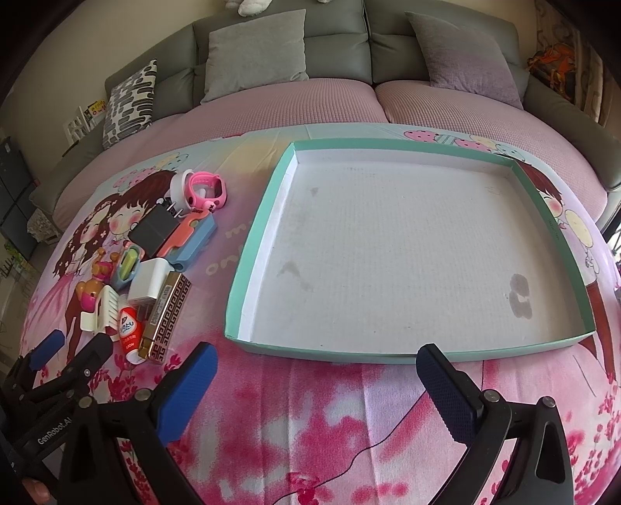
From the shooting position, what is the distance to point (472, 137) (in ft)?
0.963

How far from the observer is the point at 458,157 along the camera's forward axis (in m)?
0.223

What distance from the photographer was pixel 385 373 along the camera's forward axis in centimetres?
13.4

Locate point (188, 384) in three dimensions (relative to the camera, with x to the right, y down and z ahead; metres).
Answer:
(-0.051, 0.044, 0.079)

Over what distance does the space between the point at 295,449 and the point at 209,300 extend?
0.132 meters

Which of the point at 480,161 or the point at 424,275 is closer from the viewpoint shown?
the point at 424,275

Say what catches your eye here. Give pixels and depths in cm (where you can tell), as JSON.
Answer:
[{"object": "pink watch", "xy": [203, 190]}, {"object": "teal tray", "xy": [240, 307], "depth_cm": 15.4}]

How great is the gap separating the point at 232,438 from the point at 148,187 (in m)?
0.390

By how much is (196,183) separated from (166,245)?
0.090m

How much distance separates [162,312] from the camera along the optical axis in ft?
0.529

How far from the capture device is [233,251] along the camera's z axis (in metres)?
0.211

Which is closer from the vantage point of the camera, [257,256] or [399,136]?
[257,256]

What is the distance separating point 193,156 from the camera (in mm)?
342

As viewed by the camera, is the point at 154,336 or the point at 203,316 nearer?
the point at 154,336

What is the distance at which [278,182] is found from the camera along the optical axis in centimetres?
21.9

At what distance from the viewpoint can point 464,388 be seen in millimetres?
67

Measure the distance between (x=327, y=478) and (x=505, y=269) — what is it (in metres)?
0.205

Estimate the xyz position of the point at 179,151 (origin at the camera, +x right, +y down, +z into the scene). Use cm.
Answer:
(-27.5, -24.9, 38.1)
